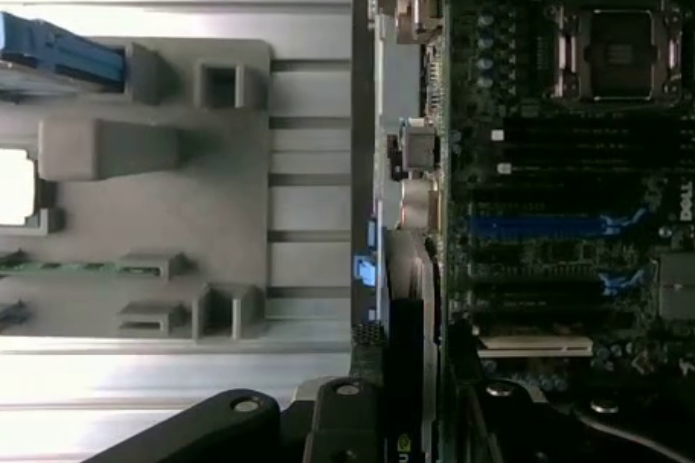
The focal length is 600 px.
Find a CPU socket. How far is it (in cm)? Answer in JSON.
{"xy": [619, 46], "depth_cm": 40.3}
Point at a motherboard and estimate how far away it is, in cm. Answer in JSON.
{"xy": [622, 81], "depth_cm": 40.4}
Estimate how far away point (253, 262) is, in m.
0.419
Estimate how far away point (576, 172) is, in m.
0.405
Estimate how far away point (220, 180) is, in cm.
41.6
